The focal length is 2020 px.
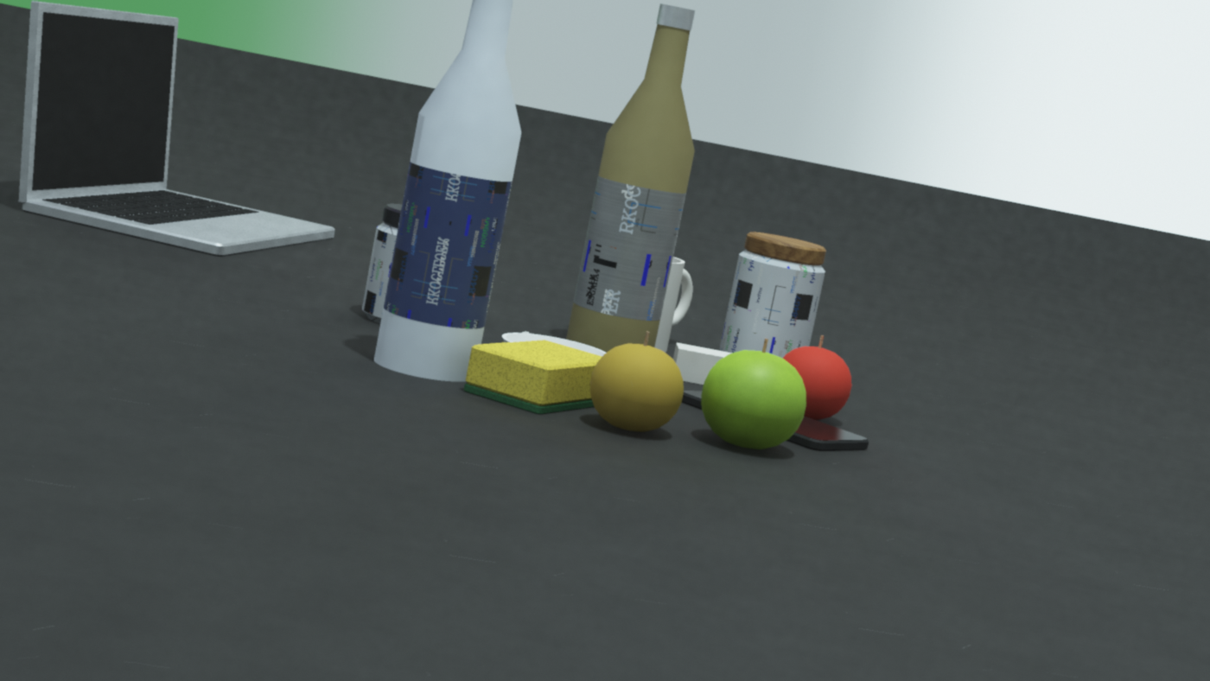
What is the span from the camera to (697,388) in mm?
1655

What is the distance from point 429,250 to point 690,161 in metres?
0.32

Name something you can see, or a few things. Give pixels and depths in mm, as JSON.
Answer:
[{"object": "bottle", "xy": [638, 201], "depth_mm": 1675}, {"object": "laptop", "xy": [122, 136], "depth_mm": 2059}]

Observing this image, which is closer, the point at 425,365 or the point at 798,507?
the point at 798,507

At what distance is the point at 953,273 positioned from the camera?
322.8 cm

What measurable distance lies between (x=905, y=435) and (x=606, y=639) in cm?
74.8

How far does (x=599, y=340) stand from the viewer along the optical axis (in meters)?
1.69

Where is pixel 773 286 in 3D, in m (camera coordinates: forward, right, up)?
(1.711, 0.143, 0.046)

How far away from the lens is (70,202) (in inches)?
75.48

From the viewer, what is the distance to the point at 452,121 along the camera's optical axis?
4.721ft

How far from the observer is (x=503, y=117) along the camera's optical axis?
1451mm

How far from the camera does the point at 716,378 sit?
1.43 meters

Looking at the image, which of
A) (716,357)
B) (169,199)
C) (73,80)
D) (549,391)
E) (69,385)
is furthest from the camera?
(169,199)

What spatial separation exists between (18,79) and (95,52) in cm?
146.8

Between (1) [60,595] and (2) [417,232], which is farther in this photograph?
(2) [417,232]

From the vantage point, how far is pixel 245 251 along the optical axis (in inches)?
75.00

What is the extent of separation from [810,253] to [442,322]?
392 mm

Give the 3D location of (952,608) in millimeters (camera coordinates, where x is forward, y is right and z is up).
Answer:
(1106, 191, -147)
